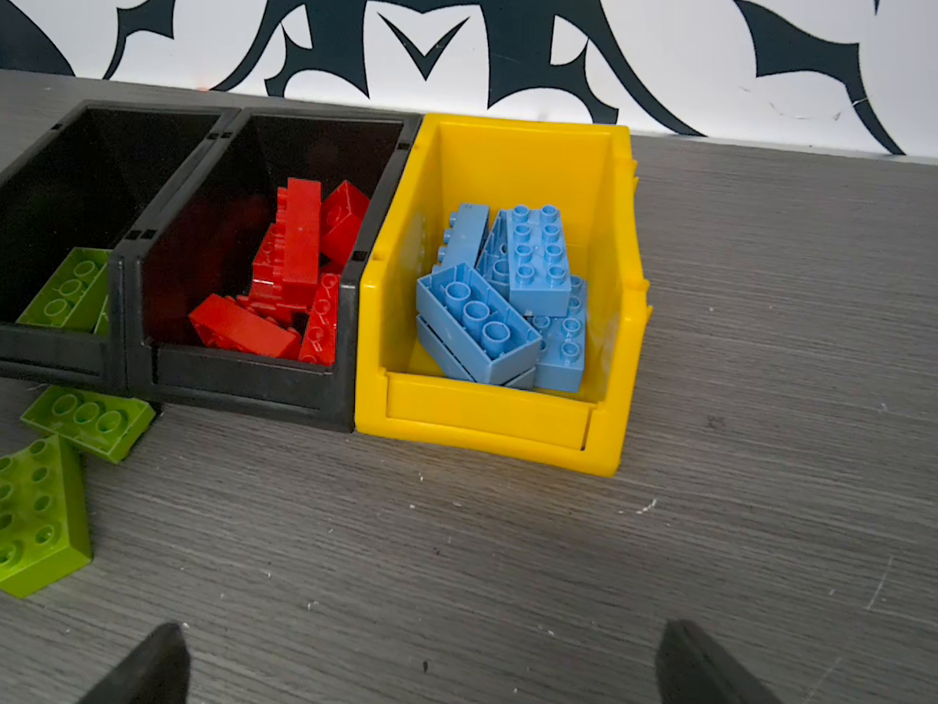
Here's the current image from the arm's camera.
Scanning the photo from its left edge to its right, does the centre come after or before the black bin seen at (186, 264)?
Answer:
after
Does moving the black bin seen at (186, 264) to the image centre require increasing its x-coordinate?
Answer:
yes
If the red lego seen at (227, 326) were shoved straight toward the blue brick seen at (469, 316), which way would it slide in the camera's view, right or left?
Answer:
right
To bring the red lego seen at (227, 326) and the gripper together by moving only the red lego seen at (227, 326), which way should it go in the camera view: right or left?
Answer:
right
